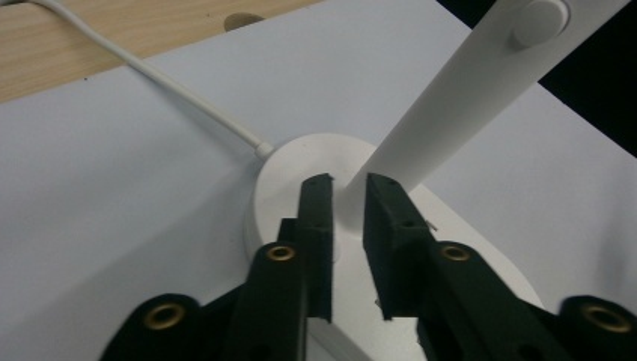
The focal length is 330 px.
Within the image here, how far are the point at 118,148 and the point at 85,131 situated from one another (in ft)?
0.06

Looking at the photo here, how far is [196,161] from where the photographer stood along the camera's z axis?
0.18 m

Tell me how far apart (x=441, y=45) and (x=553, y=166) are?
164 mm

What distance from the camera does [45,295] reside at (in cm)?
13.1

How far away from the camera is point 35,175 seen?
0.15m

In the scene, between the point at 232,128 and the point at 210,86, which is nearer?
the point at 232,128

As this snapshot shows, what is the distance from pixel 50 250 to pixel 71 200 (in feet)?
0.08

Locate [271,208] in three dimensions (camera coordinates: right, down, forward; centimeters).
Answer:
(-2.2, 1.3, 15.1)

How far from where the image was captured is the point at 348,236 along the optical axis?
0.15 meters

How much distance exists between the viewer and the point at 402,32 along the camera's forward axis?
0.34 meters

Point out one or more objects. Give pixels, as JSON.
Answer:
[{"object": "white cord", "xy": [149, 71]}]

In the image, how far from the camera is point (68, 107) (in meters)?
0.17

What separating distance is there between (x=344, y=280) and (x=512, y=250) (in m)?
0.15

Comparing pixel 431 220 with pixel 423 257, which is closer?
pixel 423 257

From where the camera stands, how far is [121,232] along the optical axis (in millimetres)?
152

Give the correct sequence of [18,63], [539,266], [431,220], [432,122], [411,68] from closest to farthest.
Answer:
1. [432,122]
2. [431,220]
3. [18,63]
4. [539,266]
5. [411,68]

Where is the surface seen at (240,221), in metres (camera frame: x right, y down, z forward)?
(-0.042, 0.022, 0.174)

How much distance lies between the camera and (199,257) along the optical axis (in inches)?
6.22
